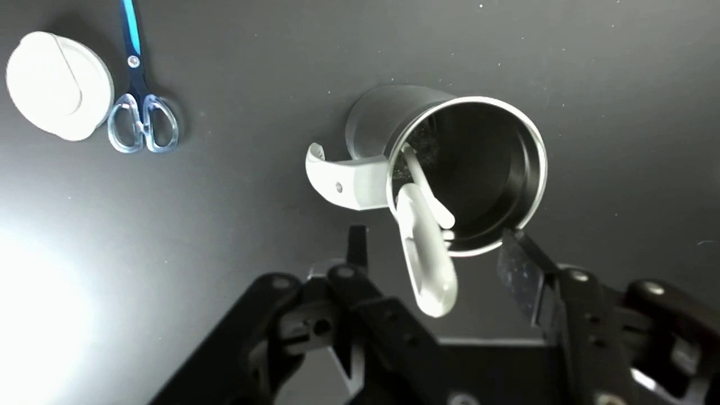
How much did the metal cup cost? The photo can't tell us that.
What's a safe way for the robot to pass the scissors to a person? Blades closed, handles toward the person.
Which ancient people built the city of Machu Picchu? The Inca.
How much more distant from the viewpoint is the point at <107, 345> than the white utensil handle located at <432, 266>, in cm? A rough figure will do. Around 31 centimetres deeper.
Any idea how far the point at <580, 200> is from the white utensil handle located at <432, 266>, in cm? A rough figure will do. They're about 39 centimetres apart.
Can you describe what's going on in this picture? A metal cup with a handle is on a dark surface, with a white, handle-like object sticking out of its mouth. A pair of scissors and a rounded white object are off in the upper left corner. Black gripper parts show along the bottom edge, and a bright glare lights up the lower left.
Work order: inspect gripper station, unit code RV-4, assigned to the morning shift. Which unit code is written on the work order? The unit code on the work order is RV-4.
